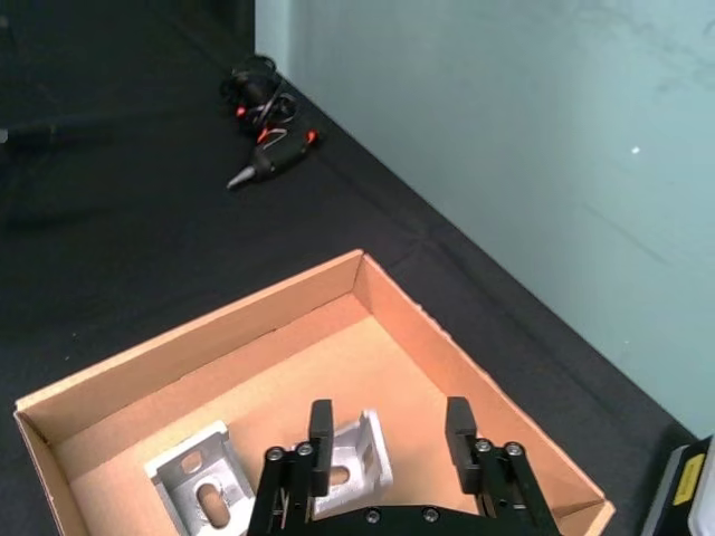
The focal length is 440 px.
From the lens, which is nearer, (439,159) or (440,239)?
(440,239)

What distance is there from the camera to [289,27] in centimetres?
92.6

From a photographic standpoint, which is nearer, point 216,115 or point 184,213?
point 184,213

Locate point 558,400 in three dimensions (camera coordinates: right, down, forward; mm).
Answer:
(139, 91, 302)

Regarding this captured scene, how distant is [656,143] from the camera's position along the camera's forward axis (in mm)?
490

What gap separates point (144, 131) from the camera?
1.295 feet

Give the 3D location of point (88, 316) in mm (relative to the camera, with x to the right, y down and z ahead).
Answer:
(-162, 29, 264)

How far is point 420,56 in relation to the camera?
2.280 ft

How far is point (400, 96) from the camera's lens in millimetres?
759

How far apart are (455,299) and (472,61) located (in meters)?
0.441

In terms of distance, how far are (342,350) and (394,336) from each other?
0.126ft

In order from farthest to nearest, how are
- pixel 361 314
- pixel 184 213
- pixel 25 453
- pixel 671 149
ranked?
pixel 671 149 > pixel 184 213 > pixel 361 314 > pixel 25 453

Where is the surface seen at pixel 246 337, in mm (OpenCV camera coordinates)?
(-67, 42, 269)

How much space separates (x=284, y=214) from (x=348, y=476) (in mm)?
209

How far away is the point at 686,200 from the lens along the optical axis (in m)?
0.486

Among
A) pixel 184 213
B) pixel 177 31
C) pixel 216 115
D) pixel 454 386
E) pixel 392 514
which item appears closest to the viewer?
pixel 392 514

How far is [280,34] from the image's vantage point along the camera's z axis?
949 millimetres

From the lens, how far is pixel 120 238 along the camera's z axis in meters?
0.309

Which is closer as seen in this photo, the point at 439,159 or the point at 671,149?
the point at 671,149

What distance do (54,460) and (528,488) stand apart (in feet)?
0.682

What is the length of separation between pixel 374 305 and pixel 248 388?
0.331 ft

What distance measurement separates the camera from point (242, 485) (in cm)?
21.7

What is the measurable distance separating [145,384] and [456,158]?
602 mm
